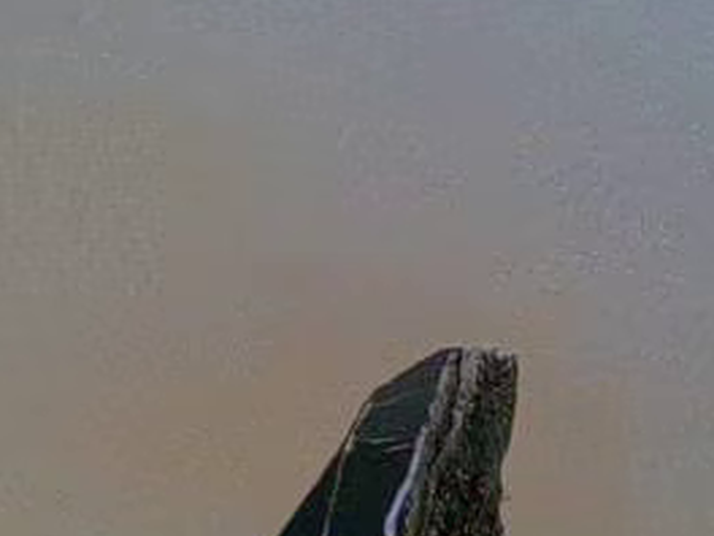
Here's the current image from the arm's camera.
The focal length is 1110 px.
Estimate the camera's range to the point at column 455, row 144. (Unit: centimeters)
Depth: 24.6 centimeters.

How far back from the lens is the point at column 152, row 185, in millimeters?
The point at column 152, row 185 sits about 268 millimeters away.

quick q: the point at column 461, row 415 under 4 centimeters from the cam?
no

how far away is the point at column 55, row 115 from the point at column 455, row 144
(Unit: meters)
The distance is about 0.091 meters.

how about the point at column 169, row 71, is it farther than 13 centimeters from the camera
yes

